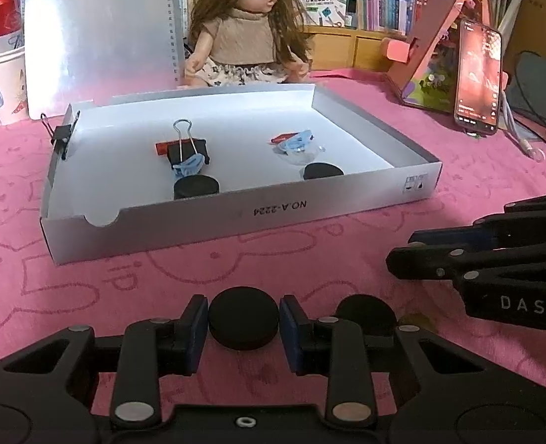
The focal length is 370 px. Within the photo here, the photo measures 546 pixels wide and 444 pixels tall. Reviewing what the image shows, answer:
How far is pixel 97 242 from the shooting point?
0.199 m

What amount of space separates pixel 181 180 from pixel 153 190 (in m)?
0.024

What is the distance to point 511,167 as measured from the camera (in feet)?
1.314

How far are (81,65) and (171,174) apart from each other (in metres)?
0.256

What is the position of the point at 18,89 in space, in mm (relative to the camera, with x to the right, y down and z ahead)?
(-326, -172, 373)

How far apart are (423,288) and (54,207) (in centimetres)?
24.1

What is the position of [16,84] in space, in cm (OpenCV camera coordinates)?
(-32.6, -17.7, 36.7)

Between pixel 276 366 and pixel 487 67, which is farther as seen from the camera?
pixel 487 67

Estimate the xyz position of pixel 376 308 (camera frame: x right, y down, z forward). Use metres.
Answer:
(0.055, 0.045, 0.185)

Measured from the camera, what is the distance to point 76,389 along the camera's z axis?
0.068m

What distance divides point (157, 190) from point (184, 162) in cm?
3.6

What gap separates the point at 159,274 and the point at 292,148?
0.184 metres

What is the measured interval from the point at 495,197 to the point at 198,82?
1.280ft

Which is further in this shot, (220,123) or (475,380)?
(220,123)

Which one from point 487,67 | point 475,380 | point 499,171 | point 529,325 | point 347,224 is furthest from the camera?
point 487,67

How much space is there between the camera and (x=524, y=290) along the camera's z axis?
11.8 cm

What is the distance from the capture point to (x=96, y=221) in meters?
0.192

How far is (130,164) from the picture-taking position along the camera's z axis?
0.982 feet

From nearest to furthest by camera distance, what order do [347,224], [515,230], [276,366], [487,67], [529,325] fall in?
[529,325] < [276,366] < [515,230] < [347,224] < [487,67]

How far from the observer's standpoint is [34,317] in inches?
6.51

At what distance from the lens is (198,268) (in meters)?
0.213

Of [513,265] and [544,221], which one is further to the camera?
[544,221]

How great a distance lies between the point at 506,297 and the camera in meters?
0.126
